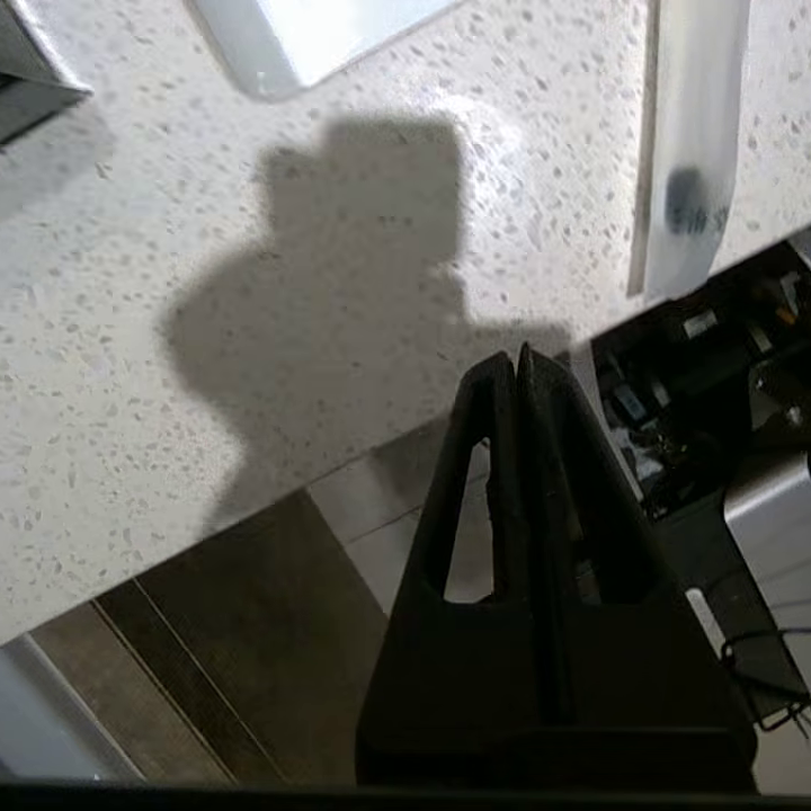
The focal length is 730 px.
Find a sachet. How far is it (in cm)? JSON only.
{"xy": [689, 148], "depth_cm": 27.1}
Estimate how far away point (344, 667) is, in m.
1.08
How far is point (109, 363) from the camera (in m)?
0.28
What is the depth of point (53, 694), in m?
0.62
